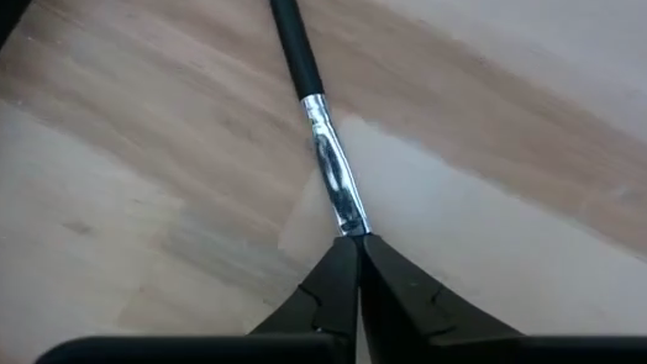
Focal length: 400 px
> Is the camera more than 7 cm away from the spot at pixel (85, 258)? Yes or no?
Yes
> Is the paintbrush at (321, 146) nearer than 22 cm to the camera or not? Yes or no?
Yes
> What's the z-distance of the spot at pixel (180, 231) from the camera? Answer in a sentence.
The distance between the camera and the spot at pixel (180, 231) comes out to 11.3 cm.
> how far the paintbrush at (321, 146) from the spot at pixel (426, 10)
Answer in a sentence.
As the crow flies, the paintbrush at (321, 146) to the spot at pixel (426, 10) is 5.1 cm.
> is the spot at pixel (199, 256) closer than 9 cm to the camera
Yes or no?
No
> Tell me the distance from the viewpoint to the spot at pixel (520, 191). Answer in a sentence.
The range from the camera to the spot at pixel (520, 191) is 11.1 cm.
